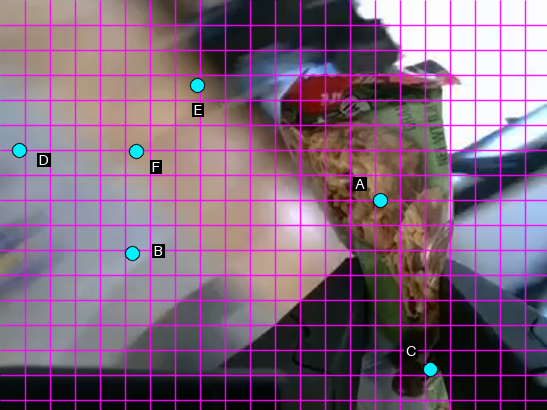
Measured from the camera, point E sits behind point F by 117mm.
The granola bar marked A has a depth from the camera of 84mm.
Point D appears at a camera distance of 350mm.
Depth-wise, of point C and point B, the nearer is point C.
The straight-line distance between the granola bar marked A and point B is 325mm.
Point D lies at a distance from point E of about 241mm.
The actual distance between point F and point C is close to 385mm.
